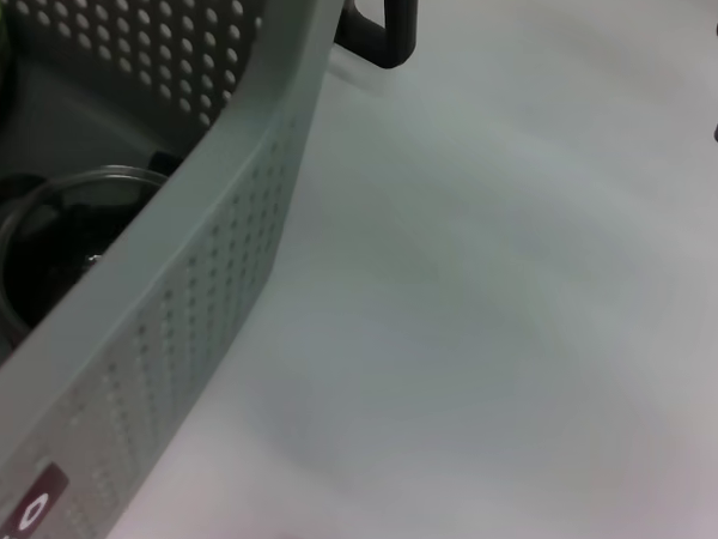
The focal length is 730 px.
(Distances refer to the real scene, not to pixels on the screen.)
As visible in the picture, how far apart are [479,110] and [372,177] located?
76 millimetres

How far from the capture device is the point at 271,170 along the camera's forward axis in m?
0.198

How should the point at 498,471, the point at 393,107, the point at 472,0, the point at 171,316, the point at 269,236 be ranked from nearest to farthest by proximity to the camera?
1. the point at 171,316
2. the point at 269,236
3. the point at 498,471
4. the point at 393,107
5. the point at 472,0

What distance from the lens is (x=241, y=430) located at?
26.9cm

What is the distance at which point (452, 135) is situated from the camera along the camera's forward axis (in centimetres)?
36.2

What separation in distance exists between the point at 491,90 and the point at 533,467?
0.647ft

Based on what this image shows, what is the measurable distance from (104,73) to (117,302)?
0.213 meters

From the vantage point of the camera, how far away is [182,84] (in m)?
0.284

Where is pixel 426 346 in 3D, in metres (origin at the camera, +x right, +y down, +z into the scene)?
(0.028, 0.032, 0.302)

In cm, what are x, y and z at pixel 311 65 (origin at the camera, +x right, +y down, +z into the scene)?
(-1.2, -5.0, 17.9)

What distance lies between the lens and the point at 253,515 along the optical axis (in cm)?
25.6

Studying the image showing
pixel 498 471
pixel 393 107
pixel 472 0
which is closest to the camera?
pixel 498 471

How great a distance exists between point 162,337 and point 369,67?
0.779 feet

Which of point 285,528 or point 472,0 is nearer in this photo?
point 285,528

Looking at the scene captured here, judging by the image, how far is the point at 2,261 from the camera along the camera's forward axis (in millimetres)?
230

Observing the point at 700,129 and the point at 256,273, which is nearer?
the point at 256,273

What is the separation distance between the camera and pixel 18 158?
0.992 ft

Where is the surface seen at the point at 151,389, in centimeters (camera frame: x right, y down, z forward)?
(-5.3, 3.1, 18.8)

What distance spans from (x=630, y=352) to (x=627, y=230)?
66mm

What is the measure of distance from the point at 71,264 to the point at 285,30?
6.55 inches

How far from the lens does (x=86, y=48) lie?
0.971ft

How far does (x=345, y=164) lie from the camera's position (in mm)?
340

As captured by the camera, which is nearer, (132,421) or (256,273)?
(132,421)
